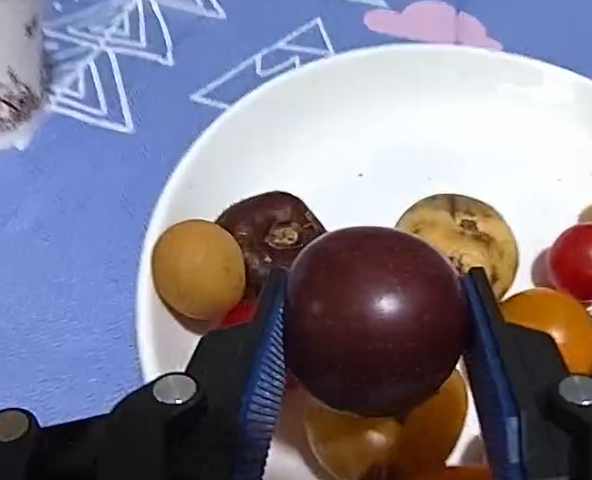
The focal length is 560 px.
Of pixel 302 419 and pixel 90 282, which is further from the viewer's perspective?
pixel 90 282

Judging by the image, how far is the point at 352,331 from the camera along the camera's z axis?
4.07 inches

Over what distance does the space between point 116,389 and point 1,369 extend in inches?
1.68

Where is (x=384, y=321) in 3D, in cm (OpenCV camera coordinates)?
(1.6, 1.5, 10.3)

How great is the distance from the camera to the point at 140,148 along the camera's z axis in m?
0.240

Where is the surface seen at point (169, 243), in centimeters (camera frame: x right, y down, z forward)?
(-3.6, 0.2, 15.9)

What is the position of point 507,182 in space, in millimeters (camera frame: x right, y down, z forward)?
(94, -24, 238)

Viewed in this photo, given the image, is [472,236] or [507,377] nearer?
[507,377]

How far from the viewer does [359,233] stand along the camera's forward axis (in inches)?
4.54

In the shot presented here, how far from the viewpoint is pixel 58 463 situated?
3.05 inches

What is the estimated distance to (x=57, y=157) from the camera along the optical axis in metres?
0.231

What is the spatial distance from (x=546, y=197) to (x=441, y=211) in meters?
0.087

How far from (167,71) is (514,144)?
176 millimetres

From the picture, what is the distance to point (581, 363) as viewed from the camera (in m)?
0.150

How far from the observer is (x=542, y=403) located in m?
0.079

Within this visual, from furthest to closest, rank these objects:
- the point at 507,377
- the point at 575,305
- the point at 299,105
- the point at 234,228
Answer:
the point at 299,105 → the point at 234,228 → the point at 575,305 → the point at 507,377

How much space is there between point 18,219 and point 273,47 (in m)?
0.163

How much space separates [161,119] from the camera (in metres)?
0.251

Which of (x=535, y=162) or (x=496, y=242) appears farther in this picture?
(x=535, y=162)

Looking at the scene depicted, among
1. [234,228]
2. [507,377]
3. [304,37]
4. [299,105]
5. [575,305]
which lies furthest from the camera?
[304,37]

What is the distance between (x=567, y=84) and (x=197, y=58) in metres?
0.190

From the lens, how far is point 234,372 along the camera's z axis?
3.71 inches

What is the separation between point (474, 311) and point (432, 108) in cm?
16.1
